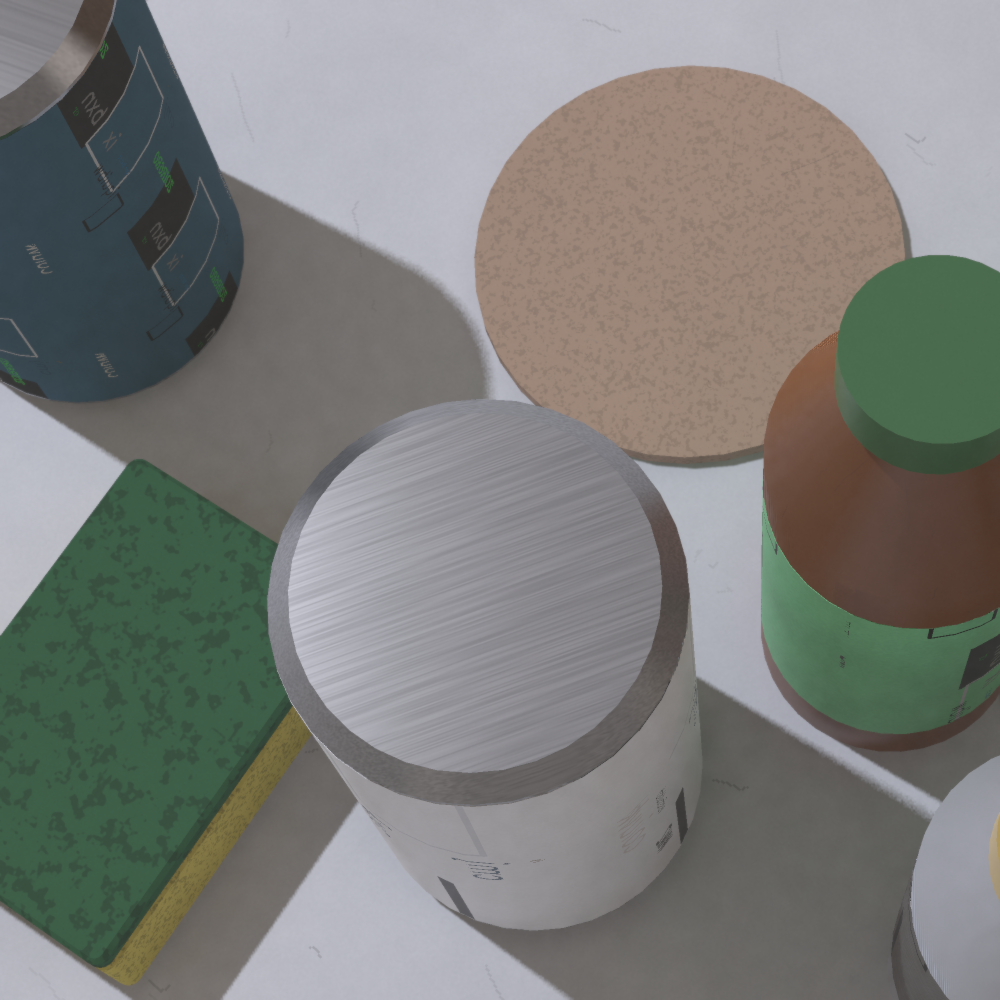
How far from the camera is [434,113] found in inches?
21.56

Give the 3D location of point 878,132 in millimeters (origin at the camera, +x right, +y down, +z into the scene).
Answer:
(82, -79, 536)

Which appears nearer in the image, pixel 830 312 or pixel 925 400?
pixel 925 400

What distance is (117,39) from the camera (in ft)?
1.416

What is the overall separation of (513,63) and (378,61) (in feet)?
0.100

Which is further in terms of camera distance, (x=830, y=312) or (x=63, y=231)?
(x=830, y=312)

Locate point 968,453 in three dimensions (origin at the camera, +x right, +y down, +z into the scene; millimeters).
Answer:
(69, -7, 363)

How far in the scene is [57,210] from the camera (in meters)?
0.449

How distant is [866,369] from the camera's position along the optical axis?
0.363 m

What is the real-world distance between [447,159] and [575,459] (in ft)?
0.565

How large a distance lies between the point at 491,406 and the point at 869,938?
0.150m

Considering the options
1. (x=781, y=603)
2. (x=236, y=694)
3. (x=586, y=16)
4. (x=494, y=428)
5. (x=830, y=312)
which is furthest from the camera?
(x=586, y=16)

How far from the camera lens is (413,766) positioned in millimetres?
374

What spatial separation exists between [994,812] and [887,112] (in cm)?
20.4

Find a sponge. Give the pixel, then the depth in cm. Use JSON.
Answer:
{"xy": [138, 720], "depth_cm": 47.7}

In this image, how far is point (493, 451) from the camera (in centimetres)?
38.9

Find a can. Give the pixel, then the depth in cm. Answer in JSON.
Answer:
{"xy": [497, 657], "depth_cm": 37.8}

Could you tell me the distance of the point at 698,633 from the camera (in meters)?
0.503

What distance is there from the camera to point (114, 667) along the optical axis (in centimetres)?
48.1
